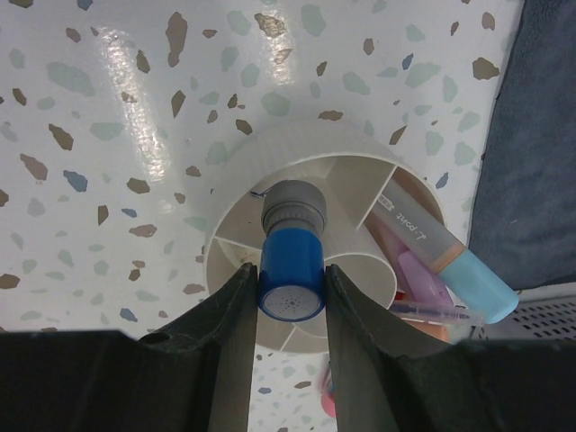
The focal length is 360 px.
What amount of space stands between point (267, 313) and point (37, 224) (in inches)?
8.89

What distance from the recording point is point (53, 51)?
0.691 ft

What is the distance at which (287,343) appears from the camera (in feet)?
0.800

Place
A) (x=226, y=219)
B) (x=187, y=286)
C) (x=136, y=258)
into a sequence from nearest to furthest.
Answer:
(x=226, y=219)
(x=136, y=258)
(x=187, y=286)

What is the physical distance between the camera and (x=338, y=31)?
0.232 meters

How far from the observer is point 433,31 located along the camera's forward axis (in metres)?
0.243

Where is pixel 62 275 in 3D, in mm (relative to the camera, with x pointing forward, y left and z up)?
(289, 192, -45)

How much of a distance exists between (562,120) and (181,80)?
0.296 metres

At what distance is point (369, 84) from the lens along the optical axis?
0.253 metres

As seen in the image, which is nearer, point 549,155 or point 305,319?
point 305,319

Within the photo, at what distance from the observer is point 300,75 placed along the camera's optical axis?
0.242 metres

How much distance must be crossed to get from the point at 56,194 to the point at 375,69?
0.810ft

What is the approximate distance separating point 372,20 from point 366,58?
0.023m

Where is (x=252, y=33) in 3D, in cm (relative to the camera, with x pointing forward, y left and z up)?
(22.4, 2.7, 12.0)

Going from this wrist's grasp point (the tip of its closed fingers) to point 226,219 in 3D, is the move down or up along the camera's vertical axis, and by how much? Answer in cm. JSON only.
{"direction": "up", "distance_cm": 1.9}

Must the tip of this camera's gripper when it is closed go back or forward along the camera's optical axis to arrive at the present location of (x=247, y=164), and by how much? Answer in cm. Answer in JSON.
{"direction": "forward", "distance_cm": 5.0}

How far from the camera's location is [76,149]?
242mm

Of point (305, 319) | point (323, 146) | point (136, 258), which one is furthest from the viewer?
point (136, 258)

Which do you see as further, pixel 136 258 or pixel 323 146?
pixel 136 258

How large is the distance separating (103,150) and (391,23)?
0.707ft

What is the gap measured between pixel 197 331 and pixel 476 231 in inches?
12.77

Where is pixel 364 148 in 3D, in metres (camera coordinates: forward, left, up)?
(0.184, -0.036, 0.038)

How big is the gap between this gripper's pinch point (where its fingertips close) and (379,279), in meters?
0.070

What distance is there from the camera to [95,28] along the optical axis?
209mm

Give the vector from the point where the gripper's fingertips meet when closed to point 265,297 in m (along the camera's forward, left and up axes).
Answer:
(-0.020, 0.010, -0.010)

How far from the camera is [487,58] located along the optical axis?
258 mm
